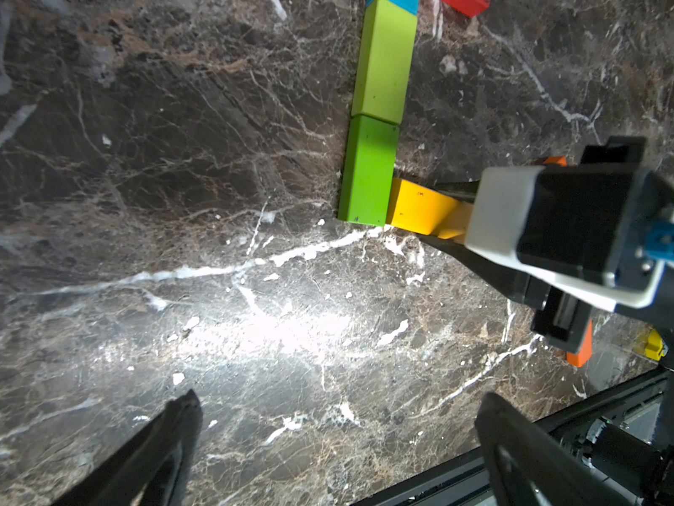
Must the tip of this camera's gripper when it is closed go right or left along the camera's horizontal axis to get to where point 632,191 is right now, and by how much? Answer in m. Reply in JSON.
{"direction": "right", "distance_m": 0.091}

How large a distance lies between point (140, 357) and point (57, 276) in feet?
0.172

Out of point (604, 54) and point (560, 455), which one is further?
point (604, 54)

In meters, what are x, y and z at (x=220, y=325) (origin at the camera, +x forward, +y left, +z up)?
(0.165, 0.068, -0.039)

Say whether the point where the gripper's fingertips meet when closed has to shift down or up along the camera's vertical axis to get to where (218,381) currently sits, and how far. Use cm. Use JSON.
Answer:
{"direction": "down", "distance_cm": 2.4}

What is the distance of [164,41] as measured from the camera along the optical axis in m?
0.129

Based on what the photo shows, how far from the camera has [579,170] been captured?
90 millimetres

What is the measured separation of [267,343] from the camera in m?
0.180

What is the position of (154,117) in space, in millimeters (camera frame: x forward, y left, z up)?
(133, 88, 61)

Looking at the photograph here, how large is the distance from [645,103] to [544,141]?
0.212 meters

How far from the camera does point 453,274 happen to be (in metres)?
0.247

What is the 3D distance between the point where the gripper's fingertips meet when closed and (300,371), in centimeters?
10.4

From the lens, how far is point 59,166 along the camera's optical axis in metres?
0.121

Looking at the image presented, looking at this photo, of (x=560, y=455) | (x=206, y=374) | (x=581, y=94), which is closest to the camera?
(x=560, y=455)

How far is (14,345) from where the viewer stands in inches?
4.93

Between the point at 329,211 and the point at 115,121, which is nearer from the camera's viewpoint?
the point at 115,121

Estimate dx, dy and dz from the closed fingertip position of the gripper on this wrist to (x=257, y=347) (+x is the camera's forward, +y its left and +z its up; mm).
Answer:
(81, 48, -7)

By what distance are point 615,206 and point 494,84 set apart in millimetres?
187

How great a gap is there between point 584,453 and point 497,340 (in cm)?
29.0

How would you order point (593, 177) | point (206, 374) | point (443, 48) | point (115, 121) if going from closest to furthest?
1. point (593, 177)
2. point (115, 121)
3. point (206, 374)
4. point (443, 48)

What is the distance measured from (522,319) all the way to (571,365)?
149 millimetres

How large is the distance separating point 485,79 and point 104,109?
254 millimetres

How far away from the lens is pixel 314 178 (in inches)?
6.94

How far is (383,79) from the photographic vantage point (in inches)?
6.71

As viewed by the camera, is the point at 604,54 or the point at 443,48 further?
the point at 604,54

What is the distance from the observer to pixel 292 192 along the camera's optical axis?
171 mm

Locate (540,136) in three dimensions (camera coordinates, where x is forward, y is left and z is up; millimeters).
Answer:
(268, -192, 103)
